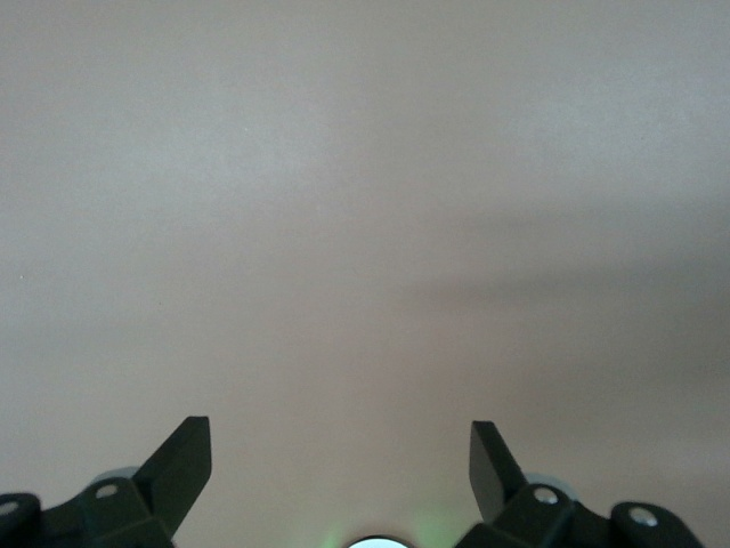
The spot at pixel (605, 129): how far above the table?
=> Its height is 0.0 inches.
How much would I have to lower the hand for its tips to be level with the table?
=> The tips are 17.6 inches up.
